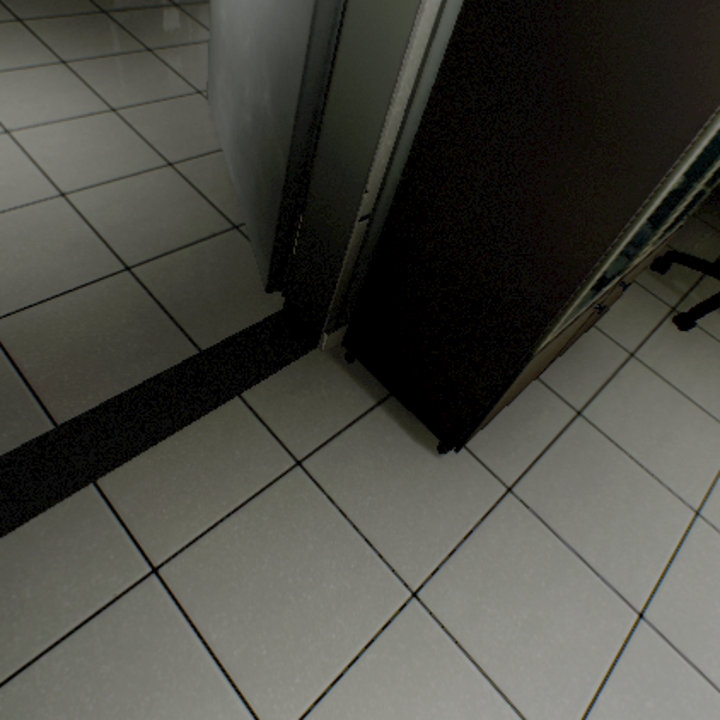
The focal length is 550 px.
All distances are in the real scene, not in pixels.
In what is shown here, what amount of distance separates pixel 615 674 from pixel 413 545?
0.64m

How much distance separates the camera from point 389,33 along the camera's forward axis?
1191mm

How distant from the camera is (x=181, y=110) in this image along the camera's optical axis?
2738 mm

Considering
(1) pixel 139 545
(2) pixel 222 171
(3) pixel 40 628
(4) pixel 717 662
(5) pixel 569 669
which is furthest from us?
(2) pixel 222 171

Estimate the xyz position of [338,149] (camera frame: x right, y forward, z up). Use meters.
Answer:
(-0.06, 1.47, 0.58)

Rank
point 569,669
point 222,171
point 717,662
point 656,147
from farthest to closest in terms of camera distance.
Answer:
point 222,171 > point 717,662 > point 569,669 > point 656,147

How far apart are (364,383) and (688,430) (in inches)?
52.2

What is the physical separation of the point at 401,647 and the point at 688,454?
138 cm

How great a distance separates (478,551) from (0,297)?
177cm

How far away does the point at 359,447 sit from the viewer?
1.81 meters

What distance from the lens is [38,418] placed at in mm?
1590

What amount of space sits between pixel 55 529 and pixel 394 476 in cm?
98

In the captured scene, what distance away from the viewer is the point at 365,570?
158 centimetres

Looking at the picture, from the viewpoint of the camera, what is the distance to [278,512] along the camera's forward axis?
161cm

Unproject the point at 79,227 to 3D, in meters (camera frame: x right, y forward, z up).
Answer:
(-1.11, 2.08, 0.52)

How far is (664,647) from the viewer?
167 cm

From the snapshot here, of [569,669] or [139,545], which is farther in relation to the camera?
[569,669]

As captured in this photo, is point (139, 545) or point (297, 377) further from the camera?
point (297, 377)

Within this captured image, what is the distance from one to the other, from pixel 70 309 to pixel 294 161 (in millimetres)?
936

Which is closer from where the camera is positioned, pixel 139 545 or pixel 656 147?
pixel 656 147

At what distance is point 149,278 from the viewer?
2012 millimetres

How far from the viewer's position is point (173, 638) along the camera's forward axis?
136 cm

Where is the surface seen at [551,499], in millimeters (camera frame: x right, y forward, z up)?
(636, 1883, -459)
